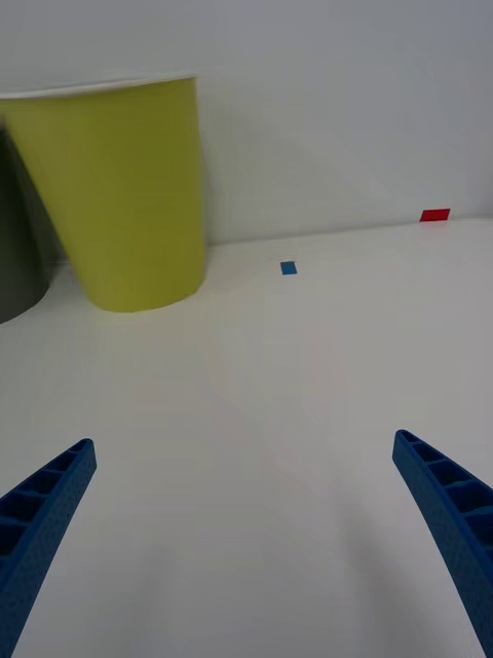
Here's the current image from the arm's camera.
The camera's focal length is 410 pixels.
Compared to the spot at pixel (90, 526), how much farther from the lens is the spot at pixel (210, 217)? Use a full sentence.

The spot at pixel (210, 217) sits deeper in the scene than the spot at pixel (90, 526), by 13.6 in.

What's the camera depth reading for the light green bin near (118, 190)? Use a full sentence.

Seen from the camera, the light green bin near (118, 190) lies at a depth of 15.1 in.

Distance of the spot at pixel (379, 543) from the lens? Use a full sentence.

The spot at pixel (379, 543) appears at a camera distance of 9.1 in.

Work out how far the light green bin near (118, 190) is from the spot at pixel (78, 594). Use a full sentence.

The vector from the light green bin near (118, 190) to the spot at pixel (78, 594) has a length of 12.8 in.

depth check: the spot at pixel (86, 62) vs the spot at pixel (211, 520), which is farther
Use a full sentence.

From the camera's viewpoint, the farther of the spot at pixel (86, 62) and the spot at pixel (211, 520) is the spot at pixel (86, 62).

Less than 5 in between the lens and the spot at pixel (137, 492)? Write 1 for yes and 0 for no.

0

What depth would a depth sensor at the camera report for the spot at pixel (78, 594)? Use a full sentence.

The range from the camera to the spot at pixel (78, 594) is 8.7 in.

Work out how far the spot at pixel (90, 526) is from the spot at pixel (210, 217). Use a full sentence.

The segment joining the spot at pixel (90, 526) and the spot at pixel (210, 217) has a length of 18.0 in.

